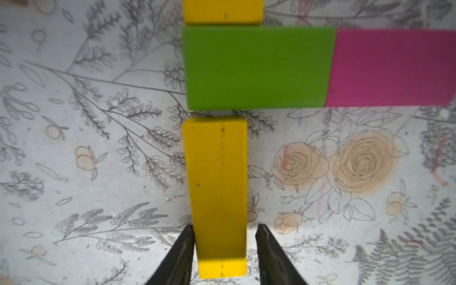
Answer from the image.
1. Are my finger tips less than 150 millimeters off from the green block at <257, 68>?
Options: No | Yes
Yes
2. What is the Euclidean distance from the gripper fingertips to the magenta block at <392, 68>?
Options: 33 millimeters | 204 millimeters | 111 millimeters | 60 millimeters
111 millimeters
